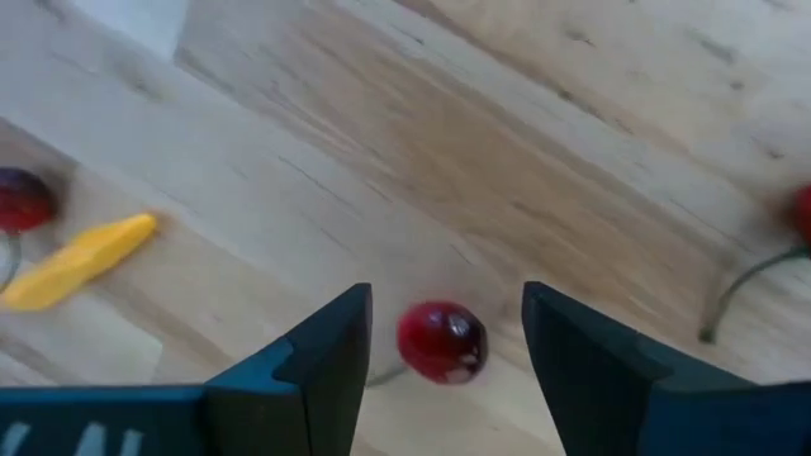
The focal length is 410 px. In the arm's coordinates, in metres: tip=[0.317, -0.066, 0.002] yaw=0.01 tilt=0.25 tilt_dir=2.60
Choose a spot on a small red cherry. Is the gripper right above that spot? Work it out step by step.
Small red cherry: pixel (441, 341)
Going straight down, the gripper lands at: (455, 293)
Error right in the image: about -0.002 m
Error up in the image: about -0.010 m
Image right, in the arm's axes = (cos(yaw), sin(yaw)) = (cos(0.01), sin(0.01)) = (1.000, 0.010)
Image up, in the arm's axes = (-sin(yaw), cos(yaw)) = (-0.010, 1.000)
Move = error right * image right + error up * image up = -0.002 * (1.000, 0.010) + (-0.010) * (-0.010, 1.000) = (-0.002, -0.010) m
Target = tip + move = (0.317, -0.066) + (-0.002, -0.010) = (0.315, -0.076) m
Distance to move = sqrt((-0.002)^2 + (-0.010)^2) = 0.010 m
Lined up (within 0.02 m)? 0.010 < 0.02, so yes
